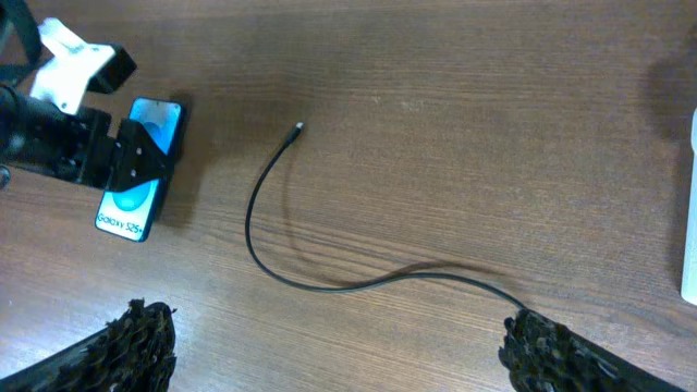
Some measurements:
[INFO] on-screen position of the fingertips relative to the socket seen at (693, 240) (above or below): Below.
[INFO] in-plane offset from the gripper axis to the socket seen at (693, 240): 0.26 m to the right and 0.07 m down.
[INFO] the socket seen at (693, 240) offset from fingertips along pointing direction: 0.16 m.
